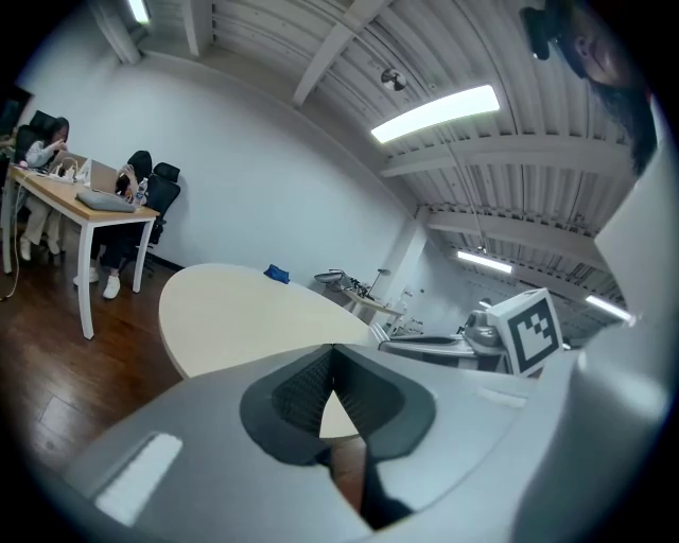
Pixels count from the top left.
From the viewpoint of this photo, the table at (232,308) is 0.43 m away.
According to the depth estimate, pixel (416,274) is 3.69 m from the camera.
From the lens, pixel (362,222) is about 2.53 m away.
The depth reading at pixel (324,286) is 2.49 m.
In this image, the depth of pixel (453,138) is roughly 1.32 m.
